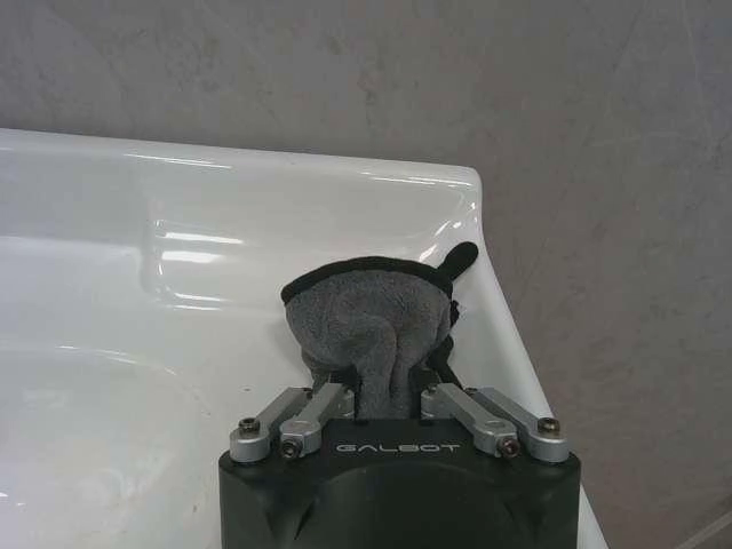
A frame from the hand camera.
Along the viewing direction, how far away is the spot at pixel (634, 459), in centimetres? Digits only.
59.4
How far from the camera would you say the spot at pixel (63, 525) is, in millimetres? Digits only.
197
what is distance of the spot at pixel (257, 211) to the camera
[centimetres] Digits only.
29.1
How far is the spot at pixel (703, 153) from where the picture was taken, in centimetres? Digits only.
32.4
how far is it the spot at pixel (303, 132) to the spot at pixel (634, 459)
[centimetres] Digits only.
61.2
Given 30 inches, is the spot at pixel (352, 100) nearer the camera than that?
Yes
